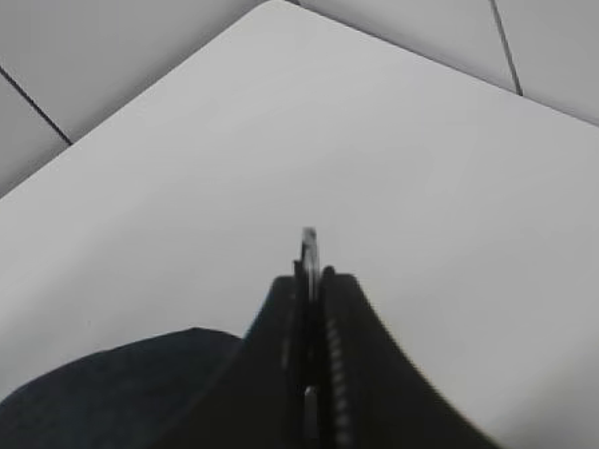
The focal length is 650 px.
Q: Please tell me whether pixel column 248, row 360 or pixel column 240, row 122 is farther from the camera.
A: pixel column 240, row 122
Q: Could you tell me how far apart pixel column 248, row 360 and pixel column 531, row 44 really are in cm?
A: about 39.7 centimetres
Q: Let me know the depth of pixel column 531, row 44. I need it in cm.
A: about 42.5 centimetres
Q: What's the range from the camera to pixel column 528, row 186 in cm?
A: about 41.0 centimetres
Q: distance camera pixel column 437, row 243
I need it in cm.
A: about 41.6 centimetres
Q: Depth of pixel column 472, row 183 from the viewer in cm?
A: about 43.4 centimetres
